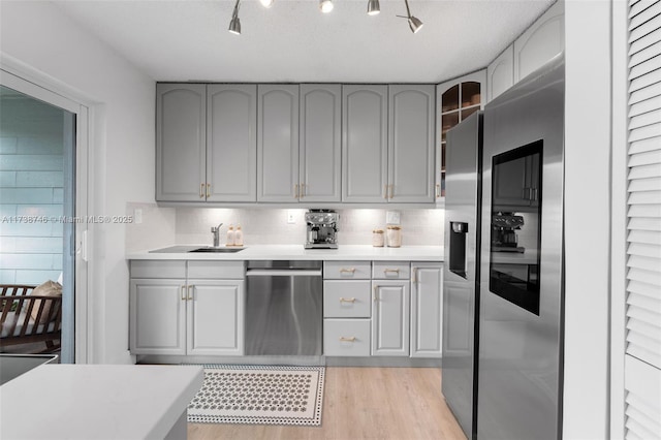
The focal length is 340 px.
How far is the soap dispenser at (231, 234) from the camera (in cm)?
325.4
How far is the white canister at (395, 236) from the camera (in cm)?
321.7
